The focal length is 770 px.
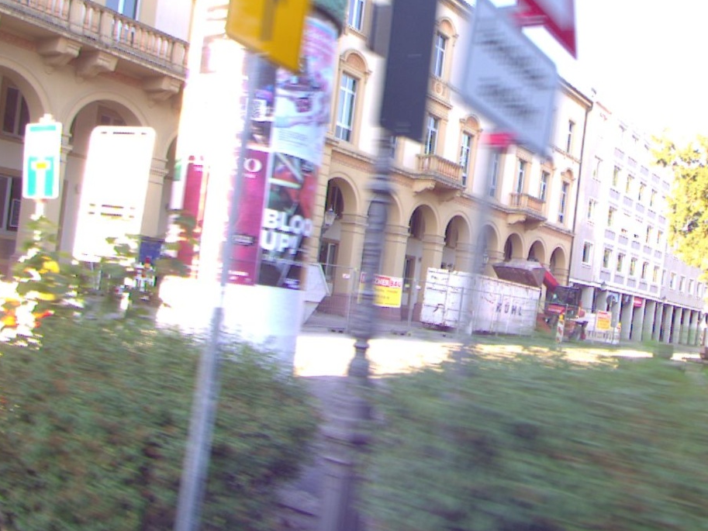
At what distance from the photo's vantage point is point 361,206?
35072mm

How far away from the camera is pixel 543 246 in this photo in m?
49.4

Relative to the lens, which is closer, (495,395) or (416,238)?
(495,395)

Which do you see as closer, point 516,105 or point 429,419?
point 516,105

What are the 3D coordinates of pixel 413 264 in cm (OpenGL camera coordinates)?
(352, 3, -4437)

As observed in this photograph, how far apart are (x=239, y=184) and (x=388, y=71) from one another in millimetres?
4527

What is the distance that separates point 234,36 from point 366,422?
5628 mm

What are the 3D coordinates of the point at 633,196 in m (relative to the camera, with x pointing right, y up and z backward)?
(22.41, 5.43, -59.15)

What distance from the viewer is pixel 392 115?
300cm

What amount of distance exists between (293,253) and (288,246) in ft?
0.29

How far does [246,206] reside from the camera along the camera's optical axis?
736 centimetres

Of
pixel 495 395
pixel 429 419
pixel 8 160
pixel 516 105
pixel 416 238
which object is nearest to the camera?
pixel 516 105

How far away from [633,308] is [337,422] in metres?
59.0

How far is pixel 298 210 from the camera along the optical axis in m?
7.62

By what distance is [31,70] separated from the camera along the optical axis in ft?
76.4

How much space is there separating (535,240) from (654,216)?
21264mm

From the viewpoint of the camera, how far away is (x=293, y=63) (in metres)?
2.93

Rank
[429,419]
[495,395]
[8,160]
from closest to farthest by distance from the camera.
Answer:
[429,419] < [495,395] < [8,160]

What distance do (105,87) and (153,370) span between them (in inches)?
899

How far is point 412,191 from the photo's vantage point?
1492 inches

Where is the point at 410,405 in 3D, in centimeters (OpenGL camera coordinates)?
(69, -163, -923)

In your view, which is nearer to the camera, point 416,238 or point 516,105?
point 516,105

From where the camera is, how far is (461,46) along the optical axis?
194cm
